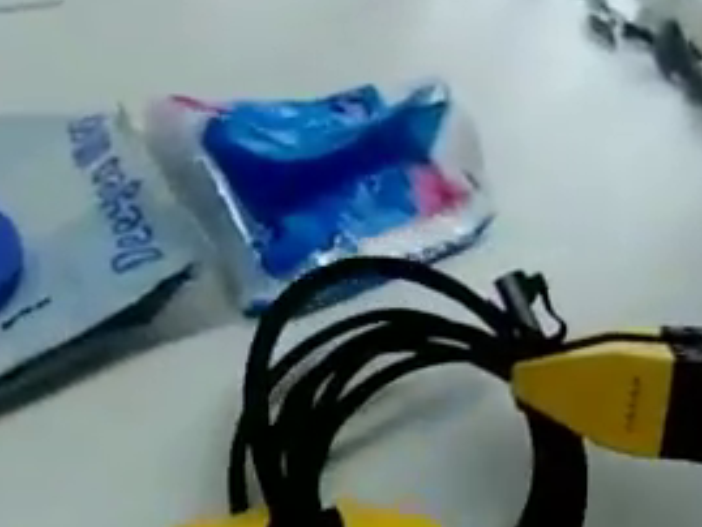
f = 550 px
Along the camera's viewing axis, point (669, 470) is 207 mm out.
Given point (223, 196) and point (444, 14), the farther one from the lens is point (444, 14).
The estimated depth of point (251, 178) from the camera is 188 mm.
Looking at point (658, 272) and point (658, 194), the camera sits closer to point (658, 272).
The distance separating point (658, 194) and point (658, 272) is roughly 114 mm.
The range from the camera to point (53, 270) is 155 mm.
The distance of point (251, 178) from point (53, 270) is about 74 mm.
